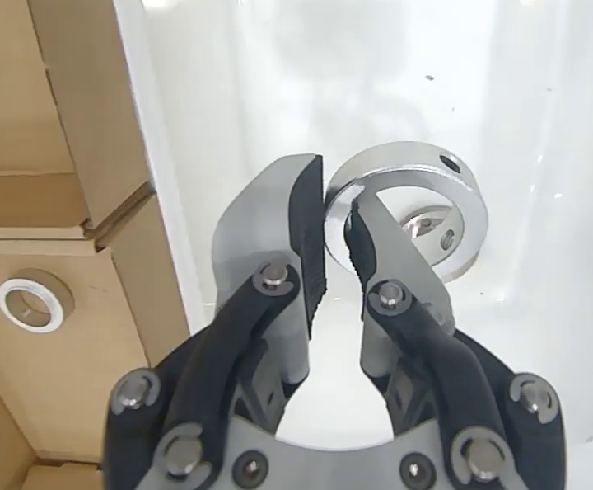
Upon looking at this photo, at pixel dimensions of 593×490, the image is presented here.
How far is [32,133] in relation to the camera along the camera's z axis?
0.247 meters

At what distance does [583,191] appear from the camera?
228 millimetres

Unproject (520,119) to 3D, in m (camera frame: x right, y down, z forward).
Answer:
(0.129, -0.071, 0.208)

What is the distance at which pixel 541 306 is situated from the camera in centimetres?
27.7

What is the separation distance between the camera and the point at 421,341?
0.082m

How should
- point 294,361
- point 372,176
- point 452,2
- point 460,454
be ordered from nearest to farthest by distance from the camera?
point 460,454
point 294,361
point 372,176
point 452,2

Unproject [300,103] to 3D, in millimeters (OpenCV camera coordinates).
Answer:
(2, -80, 217)

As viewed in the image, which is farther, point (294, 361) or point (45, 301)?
point (45, 301)

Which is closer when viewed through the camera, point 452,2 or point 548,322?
point 452,2

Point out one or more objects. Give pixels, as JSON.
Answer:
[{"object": "clear plastic tray", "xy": [398, 0]}, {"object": "silver metal ring", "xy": [424, 170]}, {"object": "white ring", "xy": [32, 304]}]

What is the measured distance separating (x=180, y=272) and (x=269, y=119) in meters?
0.129

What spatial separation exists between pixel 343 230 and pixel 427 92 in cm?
12.2

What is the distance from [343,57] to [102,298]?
244 millimetres

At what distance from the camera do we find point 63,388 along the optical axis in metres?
0.373

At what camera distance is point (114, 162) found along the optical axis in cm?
21.3

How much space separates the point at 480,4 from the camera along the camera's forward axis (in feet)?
0.589

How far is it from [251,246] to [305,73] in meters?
0.143

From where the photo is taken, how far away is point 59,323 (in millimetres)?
311
